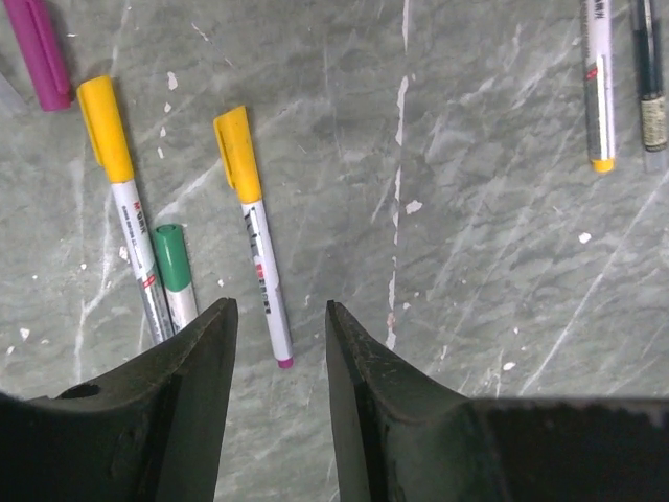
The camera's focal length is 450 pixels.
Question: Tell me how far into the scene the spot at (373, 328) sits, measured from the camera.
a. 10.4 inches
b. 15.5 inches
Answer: a.

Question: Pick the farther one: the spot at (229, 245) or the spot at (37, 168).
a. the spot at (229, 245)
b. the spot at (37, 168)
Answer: a.

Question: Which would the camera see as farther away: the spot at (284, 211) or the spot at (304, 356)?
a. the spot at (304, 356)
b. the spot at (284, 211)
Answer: a.

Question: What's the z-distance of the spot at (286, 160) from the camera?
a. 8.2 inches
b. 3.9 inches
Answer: a.

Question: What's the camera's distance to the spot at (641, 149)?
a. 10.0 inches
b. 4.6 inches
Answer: a.

